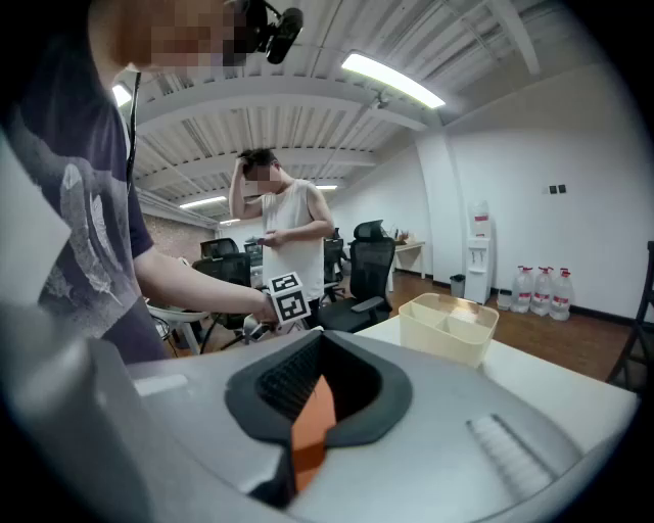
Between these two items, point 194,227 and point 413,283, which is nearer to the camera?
point 413,283

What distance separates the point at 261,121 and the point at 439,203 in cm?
308.1

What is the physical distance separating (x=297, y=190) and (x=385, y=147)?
329.8 centimetres

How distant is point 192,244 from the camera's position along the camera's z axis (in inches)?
158.71

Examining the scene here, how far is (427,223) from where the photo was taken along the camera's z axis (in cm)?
247.7

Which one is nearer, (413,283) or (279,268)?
(279,268)

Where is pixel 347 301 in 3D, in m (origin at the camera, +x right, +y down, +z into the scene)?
(0.178, 0.382, 1.344)

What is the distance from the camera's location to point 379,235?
1215 millimetres

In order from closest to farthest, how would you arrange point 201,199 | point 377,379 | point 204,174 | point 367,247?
point 377,379, point 367,247, point 204,174, point 201,199

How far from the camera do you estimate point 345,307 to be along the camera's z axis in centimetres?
122.9

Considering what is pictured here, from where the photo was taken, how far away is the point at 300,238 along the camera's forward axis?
71.9cm

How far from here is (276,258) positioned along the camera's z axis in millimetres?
802

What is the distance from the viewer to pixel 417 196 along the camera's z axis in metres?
2.548

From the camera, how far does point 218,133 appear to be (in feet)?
5.811

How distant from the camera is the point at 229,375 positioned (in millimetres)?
40

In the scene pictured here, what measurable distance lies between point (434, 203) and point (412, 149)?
3.855 feet

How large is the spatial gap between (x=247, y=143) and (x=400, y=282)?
12.820 feet

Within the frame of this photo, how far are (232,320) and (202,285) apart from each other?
1098mm

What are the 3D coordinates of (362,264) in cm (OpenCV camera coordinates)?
(30.4, 4.3, 135.2)

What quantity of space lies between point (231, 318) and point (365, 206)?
394.9 centimetres

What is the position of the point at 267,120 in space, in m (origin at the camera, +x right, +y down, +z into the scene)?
(-0.930, -2.132, 1.792)

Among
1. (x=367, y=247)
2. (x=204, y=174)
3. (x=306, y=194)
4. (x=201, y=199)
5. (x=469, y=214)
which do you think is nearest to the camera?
(x=306, y=194)

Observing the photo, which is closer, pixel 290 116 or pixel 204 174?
pixel 290 116
